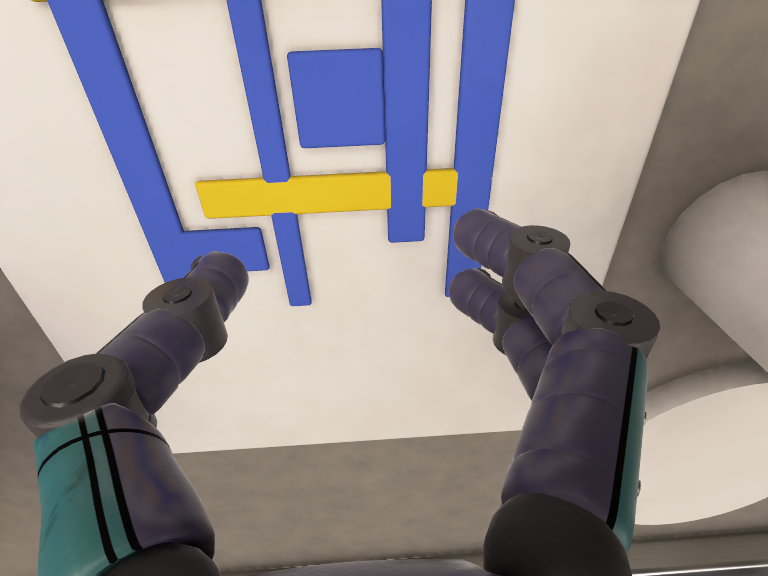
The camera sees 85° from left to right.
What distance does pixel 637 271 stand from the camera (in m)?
0.198

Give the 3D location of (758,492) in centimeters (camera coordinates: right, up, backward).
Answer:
(27.2, -14.9, -30.6)

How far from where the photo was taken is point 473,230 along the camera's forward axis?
8.4 cm

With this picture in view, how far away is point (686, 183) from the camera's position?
0.172 m

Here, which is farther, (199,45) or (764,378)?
(764,378)

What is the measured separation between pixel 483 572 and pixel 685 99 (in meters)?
0.180

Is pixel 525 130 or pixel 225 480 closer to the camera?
pixel 525 130

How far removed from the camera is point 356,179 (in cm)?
15.5

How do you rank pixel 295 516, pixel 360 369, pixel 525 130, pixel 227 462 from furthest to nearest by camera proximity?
pixel 295 516, pixel 227 462, pixel 360 369, pixel 525 130

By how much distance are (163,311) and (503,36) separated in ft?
0.410

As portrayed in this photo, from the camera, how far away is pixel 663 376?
244 mm

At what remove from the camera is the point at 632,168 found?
0.530 feet

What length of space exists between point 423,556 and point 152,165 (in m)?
0.377

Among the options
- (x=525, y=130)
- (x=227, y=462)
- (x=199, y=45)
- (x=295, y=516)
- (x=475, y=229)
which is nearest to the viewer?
(x=475, y=229)

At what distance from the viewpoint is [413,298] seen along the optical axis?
19.3 cm

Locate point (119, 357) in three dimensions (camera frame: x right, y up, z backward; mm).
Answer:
(-41, -11, -65)

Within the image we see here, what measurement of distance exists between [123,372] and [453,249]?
13.5 cm

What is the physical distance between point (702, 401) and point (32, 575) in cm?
51.5

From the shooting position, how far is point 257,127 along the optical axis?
0.466ft

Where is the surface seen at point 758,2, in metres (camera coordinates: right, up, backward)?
(0.121, 0.092, -0.136)

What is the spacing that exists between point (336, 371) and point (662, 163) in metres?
0.171

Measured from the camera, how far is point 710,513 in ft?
1.057

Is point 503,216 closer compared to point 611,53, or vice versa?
point 611,53
